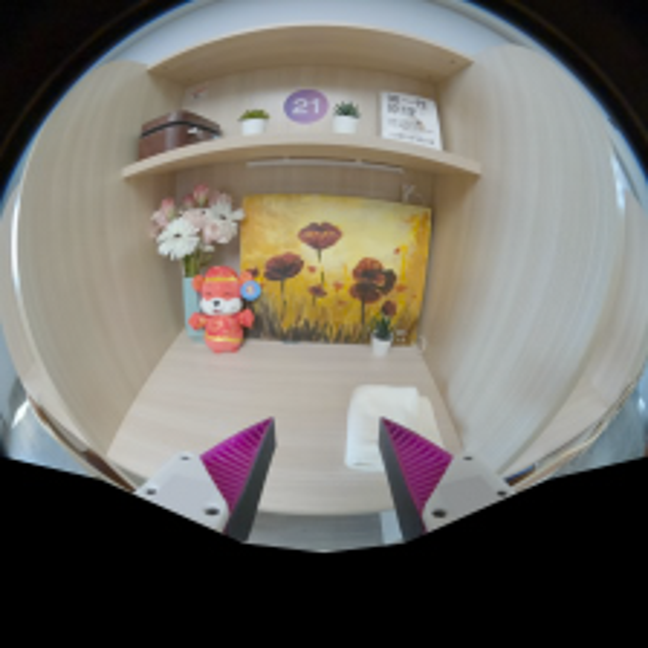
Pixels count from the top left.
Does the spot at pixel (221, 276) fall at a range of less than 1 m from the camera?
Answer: yep
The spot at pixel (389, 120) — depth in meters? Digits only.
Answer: 0.425
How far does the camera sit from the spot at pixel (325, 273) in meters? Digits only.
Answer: 0.636
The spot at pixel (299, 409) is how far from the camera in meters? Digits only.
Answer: 0.503
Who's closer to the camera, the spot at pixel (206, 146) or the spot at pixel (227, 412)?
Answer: spot at pixel (206, 146)
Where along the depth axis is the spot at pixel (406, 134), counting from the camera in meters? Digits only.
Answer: 0.439
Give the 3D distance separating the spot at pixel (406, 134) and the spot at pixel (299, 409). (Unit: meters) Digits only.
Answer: 0.664
